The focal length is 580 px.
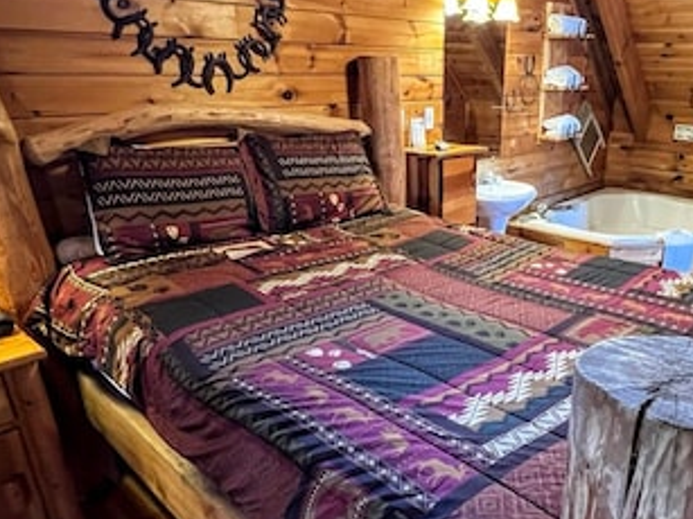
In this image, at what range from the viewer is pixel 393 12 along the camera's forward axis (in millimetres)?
2962

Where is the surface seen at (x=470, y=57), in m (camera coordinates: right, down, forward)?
(0.76, -1.15, 3.44)

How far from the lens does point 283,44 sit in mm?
2618

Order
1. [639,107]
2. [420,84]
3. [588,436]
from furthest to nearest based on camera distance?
[639,107]
[420,84]
[588,436]

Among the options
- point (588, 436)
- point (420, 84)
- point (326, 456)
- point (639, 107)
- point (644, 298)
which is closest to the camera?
point (588, 436)

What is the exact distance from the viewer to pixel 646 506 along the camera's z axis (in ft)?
1.49

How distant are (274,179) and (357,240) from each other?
0.41 meters

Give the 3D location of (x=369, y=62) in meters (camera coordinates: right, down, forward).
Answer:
(0.14, -0.88, 2.77)

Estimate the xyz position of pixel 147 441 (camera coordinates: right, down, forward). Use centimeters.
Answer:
(-49, 48, 154)

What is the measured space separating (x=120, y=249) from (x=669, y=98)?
3861 millimetres

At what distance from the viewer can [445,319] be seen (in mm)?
1478

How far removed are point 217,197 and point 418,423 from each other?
1.37 metres

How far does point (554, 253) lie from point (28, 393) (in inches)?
63.8

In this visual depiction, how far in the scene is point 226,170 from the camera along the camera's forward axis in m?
2.21

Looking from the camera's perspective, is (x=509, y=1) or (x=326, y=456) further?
(x=509, y=1)

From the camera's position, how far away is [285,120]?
253 centimetres

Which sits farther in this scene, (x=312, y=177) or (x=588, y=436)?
(x=312, y=177)

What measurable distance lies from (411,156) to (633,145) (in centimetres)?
242

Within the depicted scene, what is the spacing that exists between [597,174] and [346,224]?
2916 mm

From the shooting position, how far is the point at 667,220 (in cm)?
399

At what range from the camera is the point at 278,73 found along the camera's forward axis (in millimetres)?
2621

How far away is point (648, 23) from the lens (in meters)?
3.67

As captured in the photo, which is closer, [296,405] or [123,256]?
[296,405]
